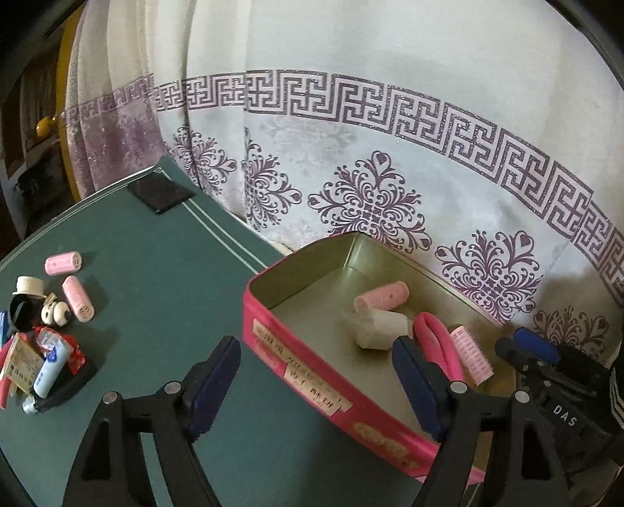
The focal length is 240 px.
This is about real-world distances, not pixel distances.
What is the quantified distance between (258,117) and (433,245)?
22.3cm

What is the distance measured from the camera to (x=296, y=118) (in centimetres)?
19.6

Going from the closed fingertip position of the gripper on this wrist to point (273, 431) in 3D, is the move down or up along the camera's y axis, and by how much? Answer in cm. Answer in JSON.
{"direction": "down", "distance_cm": 8.8}

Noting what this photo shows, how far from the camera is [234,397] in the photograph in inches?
6.56

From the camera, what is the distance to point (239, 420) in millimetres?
154

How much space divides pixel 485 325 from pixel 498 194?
5.60 inches

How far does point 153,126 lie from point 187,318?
0.44m

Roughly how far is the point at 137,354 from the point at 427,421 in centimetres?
23.2

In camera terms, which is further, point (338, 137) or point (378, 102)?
point (338, 137)

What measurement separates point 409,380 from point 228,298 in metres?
0.20

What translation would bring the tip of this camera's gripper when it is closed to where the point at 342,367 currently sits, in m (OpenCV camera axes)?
(0.025, 0.050, 0.067)

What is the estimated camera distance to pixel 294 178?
0.814 feet

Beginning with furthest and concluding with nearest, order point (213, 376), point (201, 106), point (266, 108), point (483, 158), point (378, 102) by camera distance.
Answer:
point (201, 106)
point (266, 108)
point (378, 102)
point (483, 158)
point (213, 376)

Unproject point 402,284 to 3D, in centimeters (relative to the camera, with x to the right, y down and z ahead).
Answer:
(9.5, 1.5, 24.5)

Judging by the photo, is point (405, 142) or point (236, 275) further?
point (236, 275)

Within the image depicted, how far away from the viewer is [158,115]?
0.976 ft

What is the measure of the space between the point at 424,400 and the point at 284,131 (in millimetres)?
244

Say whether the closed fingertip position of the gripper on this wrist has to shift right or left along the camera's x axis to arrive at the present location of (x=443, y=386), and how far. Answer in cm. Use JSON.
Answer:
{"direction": "right", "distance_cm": 4.6}

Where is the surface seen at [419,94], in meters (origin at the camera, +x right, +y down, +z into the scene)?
(0.086, -0.143, 0.141)

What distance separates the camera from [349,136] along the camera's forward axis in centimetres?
19.5

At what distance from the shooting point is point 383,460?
14.1 centimetres

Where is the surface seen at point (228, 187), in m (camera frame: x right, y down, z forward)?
(-0.127, -0.125, 0.324)

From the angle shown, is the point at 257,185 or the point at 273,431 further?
the point at 257,185

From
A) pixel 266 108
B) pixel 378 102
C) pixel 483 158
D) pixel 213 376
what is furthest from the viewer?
pixel 266 108

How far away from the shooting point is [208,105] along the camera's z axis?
0.777 feet

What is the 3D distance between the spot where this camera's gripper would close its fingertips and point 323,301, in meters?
0.11

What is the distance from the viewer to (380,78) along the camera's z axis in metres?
0.15
